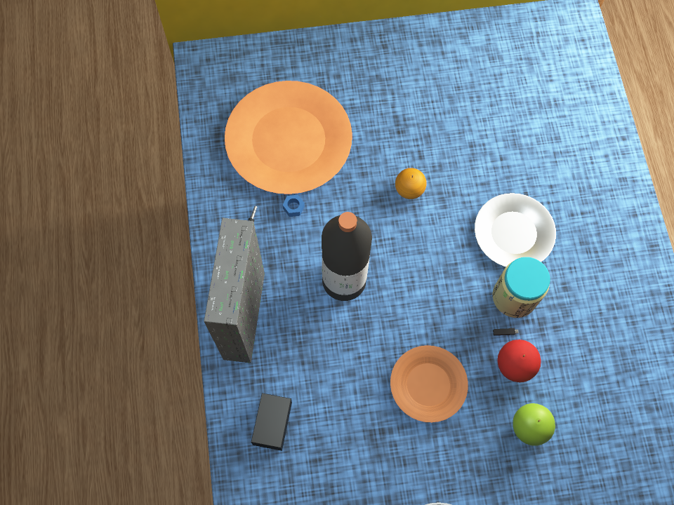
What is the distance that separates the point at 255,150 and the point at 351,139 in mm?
204

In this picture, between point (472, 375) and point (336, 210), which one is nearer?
point (472, 375)

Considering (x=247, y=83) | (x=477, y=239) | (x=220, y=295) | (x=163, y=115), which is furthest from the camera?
(x=163, y=115)

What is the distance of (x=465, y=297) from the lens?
5.476 feet

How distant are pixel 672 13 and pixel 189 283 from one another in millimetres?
1917

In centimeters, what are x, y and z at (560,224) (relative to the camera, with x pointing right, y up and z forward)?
(45.9, 5.8, 172.6)

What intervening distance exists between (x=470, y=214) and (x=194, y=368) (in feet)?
3.673

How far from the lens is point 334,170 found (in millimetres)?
1745

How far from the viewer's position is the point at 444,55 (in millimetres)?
1865

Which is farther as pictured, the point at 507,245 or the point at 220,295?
the point at 507,245

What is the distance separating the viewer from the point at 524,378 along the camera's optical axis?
5.119 ft

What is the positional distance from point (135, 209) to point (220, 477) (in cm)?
133.0

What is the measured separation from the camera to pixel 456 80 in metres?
1.842

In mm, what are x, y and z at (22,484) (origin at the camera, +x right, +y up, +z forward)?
(-890, -656, 2378)

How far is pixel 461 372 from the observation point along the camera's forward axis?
1.601m

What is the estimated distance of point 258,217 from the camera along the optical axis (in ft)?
5.655

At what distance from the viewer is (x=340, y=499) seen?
1532 mm
